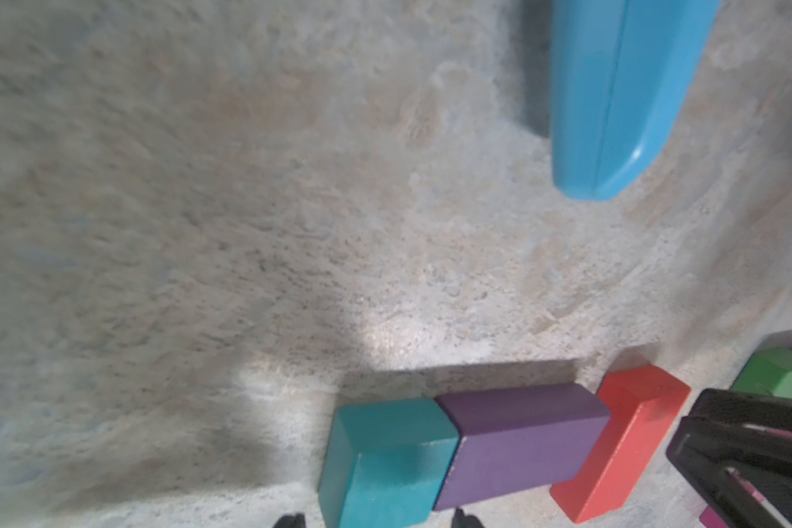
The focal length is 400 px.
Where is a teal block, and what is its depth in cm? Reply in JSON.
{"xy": [394, 441], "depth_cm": 9.2}
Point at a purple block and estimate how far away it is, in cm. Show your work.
Position in the image: (528, 431)
Endpoints: (515, 388), (524, 489)
Size in pixels = sqrt((524 - 515)^2 + (489 - 388)^2) = 101 px
True size ≈ 3.0 cm
Depth = focal length * true size / size in pixels = 400 * 3.0 / 101 = 11.9 cm
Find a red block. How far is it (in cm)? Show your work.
Position in the image: (642, 394)
Endpoints: (571, 519), (657, 367)
Size in pixels = sqrt((657 - 571)^2 + (519 - 367)^2) = 175 px
True size ≈ 6.3 cm
Depth = focal length * true size / size in pixels = 400 * 6.3 / 175 = 14.4 cm
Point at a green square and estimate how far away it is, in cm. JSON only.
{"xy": [776, 372], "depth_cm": 18.0}
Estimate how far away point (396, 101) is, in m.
0.070
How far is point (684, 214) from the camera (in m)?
0.117
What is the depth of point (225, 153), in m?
0.063
